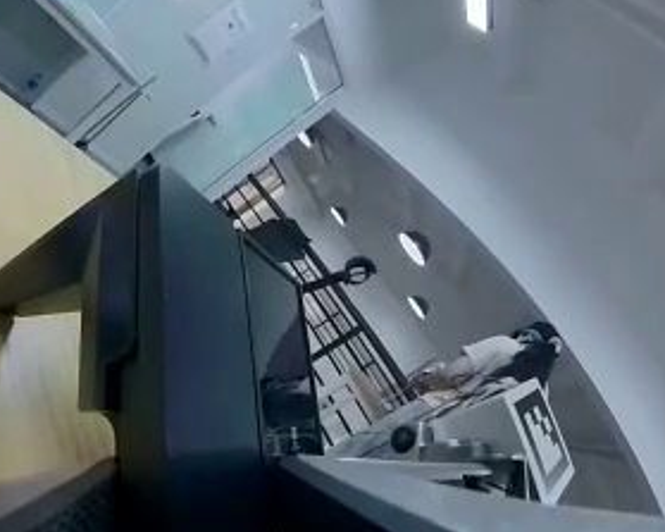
Prompt: Is the spot at pixel (404, 170) more remote from the camera than the spot at pixel (284, 475)?
Response: yes

Prompt: Could you work out the distance between the spot at pixel (75, 390) and the spot at pixel (191, 118)?
Response: That's roughly 3.27m.

Prompt: Checking: how far is the spot at pixel (75, 390) from my camera right now?
Response: Somewhere near 0.13m.

Prompt: Looking at this photo, is the spot at pixel (127, 306) or the spot at pixel (191, 118) farther from where the picture was taken?
Response: The spot at pixel (191, 118).

Prompt: Camera distance of the spot at pixel (234, 108)?
Response: Estimated at 3.17m.

